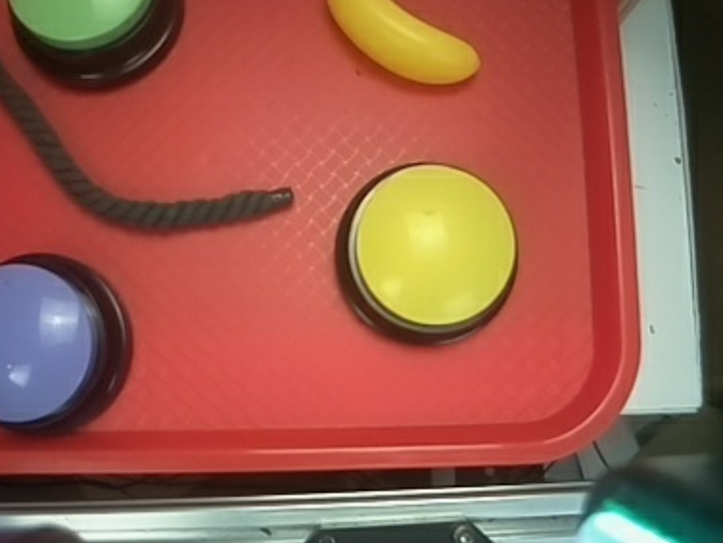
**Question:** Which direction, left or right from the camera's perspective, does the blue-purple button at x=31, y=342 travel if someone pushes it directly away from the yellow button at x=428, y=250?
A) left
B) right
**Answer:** A

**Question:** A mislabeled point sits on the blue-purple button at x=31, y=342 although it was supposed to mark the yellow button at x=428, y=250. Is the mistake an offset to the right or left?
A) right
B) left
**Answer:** B

